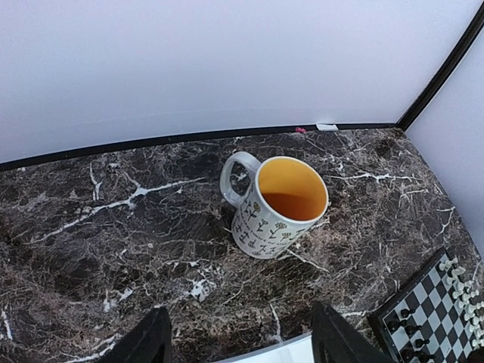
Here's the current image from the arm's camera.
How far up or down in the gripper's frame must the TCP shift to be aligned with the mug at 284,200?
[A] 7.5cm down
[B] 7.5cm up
[A]
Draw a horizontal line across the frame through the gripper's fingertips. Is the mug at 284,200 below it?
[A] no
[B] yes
[A]
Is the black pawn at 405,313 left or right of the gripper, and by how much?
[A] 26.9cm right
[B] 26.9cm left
[A]
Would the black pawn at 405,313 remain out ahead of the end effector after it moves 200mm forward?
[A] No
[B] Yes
[A]
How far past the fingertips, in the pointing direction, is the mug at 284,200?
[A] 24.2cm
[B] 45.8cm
[A]
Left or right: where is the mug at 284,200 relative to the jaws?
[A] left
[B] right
[B]
